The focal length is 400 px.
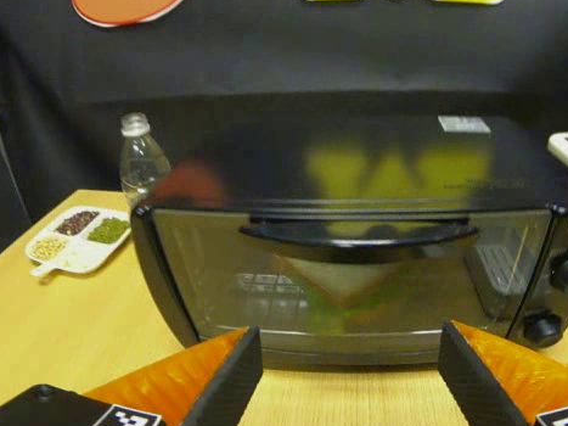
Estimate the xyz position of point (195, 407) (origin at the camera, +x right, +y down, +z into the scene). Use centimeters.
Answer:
(-2.8, 6.3, 9.7)

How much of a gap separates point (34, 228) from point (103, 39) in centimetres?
38.6

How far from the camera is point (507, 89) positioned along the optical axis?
0.53 m

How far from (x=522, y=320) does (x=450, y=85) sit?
0.45 meters

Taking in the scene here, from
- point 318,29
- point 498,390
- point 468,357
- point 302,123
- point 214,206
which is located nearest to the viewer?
point 498,390

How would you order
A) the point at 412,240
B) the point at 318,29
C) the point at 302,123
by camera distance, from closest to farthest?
the point at 412,240
the point at 302,123
the point at 318,29

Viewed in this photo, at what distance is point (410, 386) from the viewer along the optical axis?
0.29 meters

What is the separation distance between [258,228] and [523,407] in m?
0.18

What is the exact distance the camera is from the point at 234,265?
0.863ft

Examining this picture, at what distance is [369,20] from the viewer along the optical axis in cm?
52.1

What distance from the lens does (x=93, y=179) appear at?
29.05 inches

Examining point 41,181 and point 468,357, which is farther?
point 41,181

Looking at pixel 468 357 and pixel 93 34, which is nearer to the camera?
pixel 468 357

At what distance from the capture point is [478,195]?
21.6cm

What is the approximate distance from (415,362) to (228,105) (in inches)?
19.92

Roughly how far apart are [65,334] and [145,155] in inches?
9.91

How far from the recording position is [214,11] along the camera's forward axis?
0.54 metres

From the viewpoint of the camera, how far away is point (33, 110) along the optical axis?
66.9 centimetres

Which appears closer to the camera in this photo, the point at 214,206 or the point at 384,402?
the point at 214,206

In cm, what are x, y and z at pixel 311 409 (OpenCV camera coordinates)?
(1.5, 18.9, 28.9)

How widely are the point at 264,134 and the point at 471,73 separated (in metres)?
0.40

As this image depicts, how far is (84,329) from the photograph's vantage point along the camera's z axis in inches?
15.13

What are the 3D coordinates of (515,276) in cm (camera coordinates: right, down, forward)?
(15.4, 5.5, 22.9)
